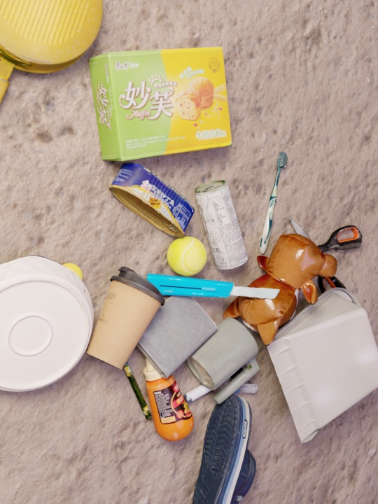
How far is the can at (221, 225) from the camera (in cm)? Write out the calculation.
Edges: (208, 181), (233, 269)
Real span ≈ 15.5 cm
Span in pixels = √((233 - 208)² + (269 - 181)²) = 91 px
Focal length ≈ 640 px
Depth = focal length × real span / span in pixels = 640 × 15.5 / 91 = 109.0 cm
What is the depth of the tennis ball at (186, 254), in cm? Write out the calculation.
Edges: (166, 256), (207, 256)
Real span ≈ 6.7 cm
Span in pixels = 207 - 166 = 41 px
Depth = focal length × real span / span in pixels = 640 × 6.7 / 41 = 104.6 cm
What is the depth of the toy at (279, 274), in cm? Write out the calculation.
Edges: (312, 241), (252, 327)
Real span ≈ 18.6 cm
Span in pixels = √((312 - 252)² + (327 - 241)²) = 105 px
Depth = focal length × real span / span in pixels = 640 × 18.6 / 105 = 113.4 cm
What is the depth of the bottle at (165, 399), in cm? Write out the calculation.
Edges: (148, 359), (174, 441)
Real span ≈ 14.4 cm
Span in pixels = √((174 - 148)² + (441 - 359)²) = 86 px
Depth = focal length × real span / span in pixels = 640 × 14.4 / 86 = 107.2 cm
